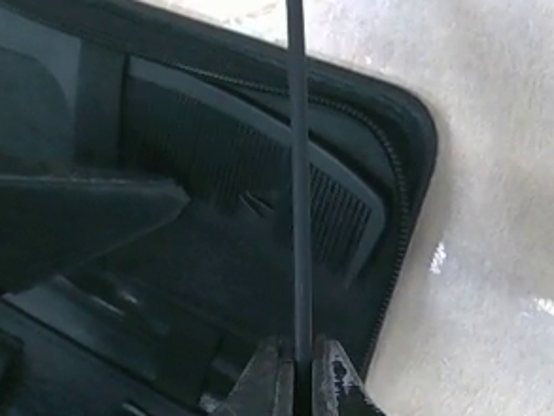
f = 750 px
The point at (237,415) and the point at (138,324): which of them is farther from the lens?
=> The point at (138,324)
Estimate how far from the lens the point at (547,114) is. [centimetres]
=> ~18.3 cm
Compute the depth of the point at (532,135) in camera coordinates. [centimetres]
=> ~18.6 cm
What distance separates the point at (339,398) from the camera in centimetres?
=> ~10.6 cm
